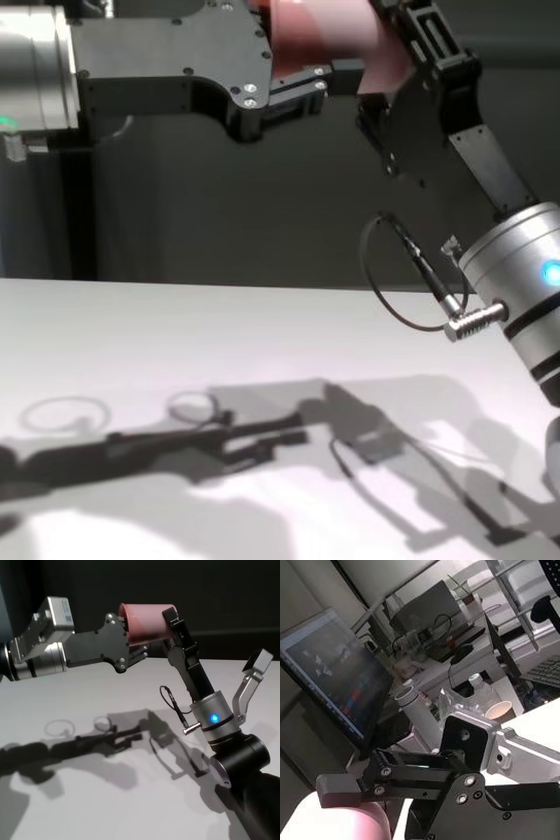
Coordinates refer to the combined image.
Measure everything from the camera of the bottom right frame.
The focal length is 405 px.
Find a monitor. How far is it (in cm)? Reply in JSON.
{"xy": [332, 680], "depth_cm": 115.5}
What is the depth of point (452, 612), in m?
2.019
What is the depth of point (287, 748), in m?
1.498
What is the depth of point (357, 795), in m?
0.181
